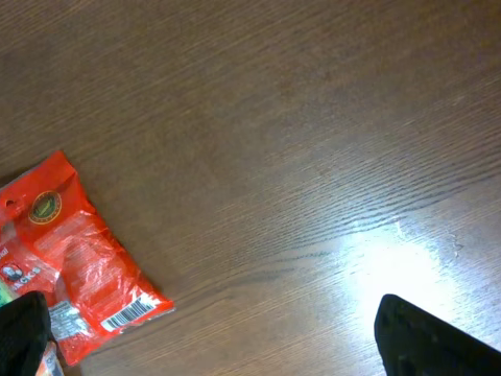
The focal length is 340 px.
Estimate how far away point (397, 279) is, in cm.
31.8
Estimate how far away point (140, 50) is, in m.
0.271
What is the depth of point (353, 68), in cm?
27.8
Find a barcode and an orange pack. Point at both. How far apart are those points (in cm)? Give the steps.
Barcode: pixel (141, 307), depth ≈ 28.5 cm
Orange pack: pixel (33, 234), depth ≈ 26.5 cm
Offset in the image plane ≈ 10.3 cm
Depth offset = 28.5 − 26.5 = 2.0 cm
Total distance = √(offset in the image plane² + depth offset²) = √(10.3² + 2.0²) = 10.5 cm
